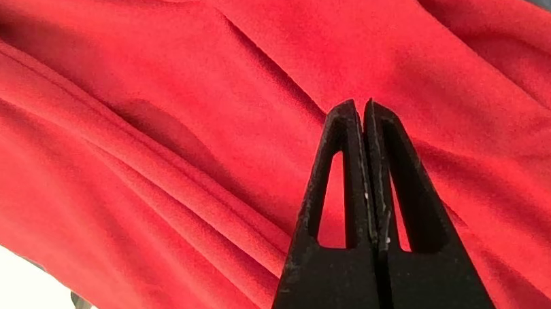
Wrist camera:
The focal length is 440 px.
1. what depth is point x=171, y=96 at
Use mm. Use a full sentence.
Relative to the camera, point x=171, y=96 sits at a depth of 161 millimeters.
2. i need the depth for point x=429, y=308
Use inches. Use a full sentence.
Point x=429, y=308 is at a depth of 2.8 inches.
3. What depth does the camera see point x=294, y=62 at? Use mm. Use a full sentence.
Point x=294, y=62 has a depth from the camera of 131 millimeters.
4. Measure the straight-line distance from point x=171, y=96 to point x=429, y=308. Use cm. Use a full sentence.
Measured in 3D, the distance from point x=171, y=96 to point x=429, y=308 is 11.9 centimeters.
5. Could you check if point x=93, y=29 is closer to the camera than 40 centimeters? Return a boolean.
true
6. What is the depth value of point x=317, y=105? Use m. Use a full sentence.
The range from the camera to point x=317, y=105 is 0.133 meters.
